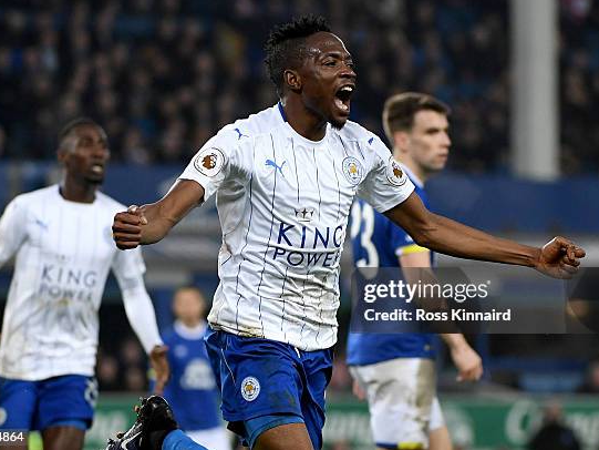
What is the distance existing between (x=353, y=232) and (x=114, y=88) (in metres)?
12.7

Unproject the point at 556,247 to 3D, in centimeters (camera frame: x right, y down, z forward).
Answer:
(114, 10, 594)

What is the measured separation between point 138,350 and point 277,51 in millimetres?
11257

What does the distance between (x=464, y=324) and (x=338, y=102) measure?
5.98 feet

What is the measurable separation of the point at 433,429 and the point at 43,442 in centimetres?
228

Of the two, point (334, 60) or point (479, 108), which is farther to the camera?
point (479, 108)

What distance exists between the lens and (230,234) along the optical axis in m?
5.83

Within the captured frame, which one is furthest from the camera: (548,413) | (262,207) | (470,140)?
(470,140)

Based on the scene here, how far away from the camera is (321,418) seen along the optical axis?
5.95m

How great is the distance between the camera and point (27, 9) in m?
21.3

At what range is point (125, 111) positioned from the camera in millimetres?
19903

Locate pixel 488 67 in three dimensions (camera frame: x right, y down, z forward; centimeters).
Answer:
(335, -280, 2365)

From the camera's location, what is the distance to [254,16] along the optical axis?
2276cm

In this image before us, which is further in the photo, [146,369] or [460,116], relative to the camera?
[460,116]

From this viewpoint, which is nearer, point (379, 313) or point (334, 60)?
point (334, 60)

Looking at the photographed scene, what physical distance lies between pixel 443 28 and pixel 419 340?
17.4m

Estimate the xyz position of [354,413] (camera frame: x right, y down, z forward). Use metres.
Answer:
(0.63, 2.14, 15.14)

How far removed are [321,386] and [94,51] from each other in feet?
50.4

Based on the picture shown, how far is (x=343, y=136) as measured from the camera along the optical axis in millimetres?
6009

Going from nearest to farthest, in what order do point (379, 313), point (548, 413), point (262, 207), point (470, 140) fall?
1. point (262, 207)
2. point (379, 313)
3. point (548, 413)
4. point (470, 140)

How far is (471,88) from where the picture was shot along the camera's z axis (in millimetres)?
23301

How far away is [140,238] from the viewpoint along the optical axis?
197 inches

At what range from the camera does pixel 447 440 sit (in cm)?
794
